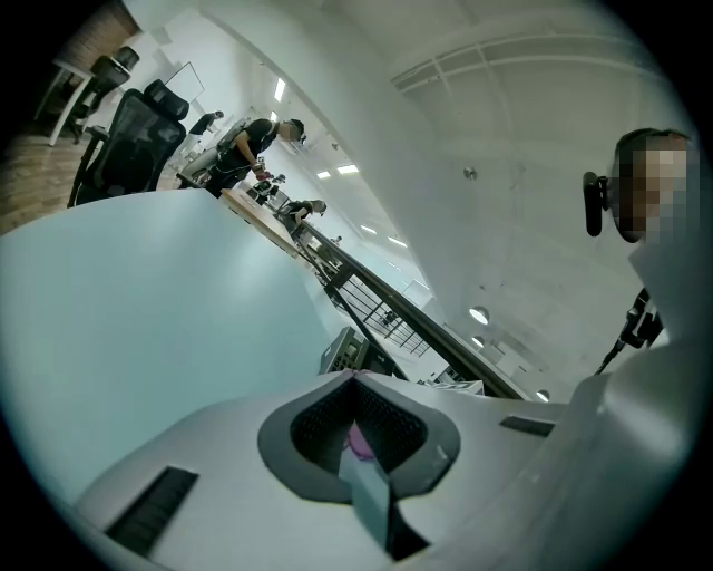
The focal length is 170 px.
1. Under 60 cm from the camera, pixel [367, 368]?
yes
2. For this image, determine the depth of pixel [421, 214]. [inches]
115.8 in
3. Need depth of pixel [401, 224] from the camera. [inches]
118.6 in
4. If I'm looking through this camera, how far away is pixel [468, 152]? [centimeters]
187.9 cm
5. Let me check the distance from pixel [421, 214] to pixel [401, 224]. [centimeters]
43.9 cm
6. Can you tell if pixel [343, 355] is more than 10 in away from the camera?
yes
